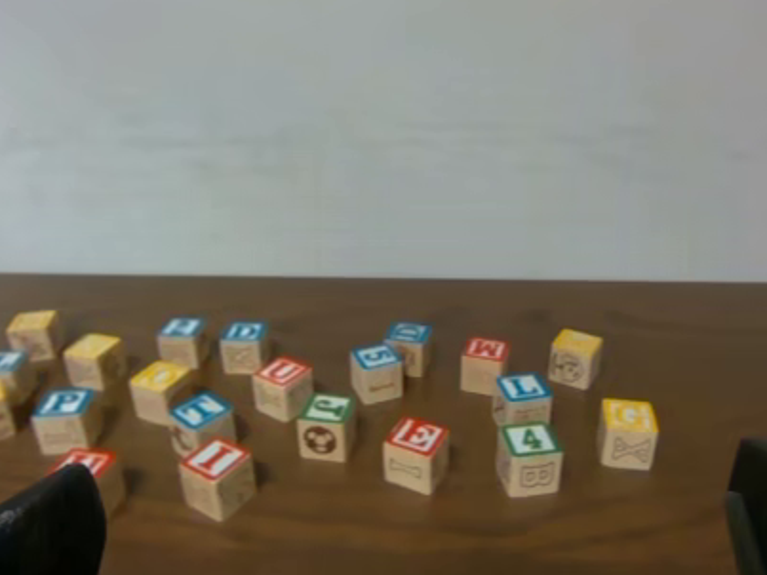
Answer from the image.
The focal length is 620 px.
Horizontally in the photo, is the path from the yellow-faced cube at pixel column 577, row 345 to the light-wood cube at pixel column 415, row 446 to the right or to the left?
left
Down or up in the picture: which way must the light-wood cube at pixel column 415, row 446 go to end up at the yellow-faced cube at pixel column 577, row 345?
up
moving the gripper 500 millimeters forward: do the fingertips end up past the yellow-faced cube at pixel column 577, row 345? Write 1 for yes and 0 for no.
1
